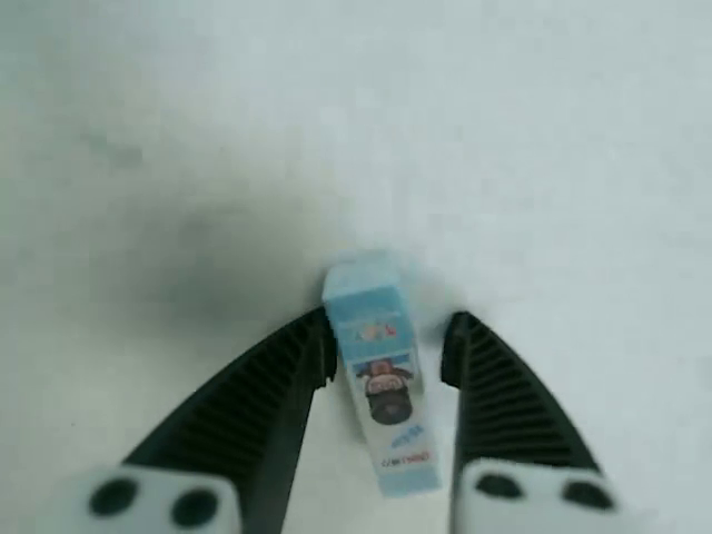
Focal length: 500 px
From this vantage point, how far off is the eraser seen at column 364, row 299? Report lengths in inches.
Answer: About 3.9in
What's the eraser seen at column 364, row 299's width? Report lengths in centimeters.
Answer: About 1.5cm
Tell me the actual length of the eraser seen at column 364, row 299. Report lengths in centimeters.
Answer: About 5.9cm
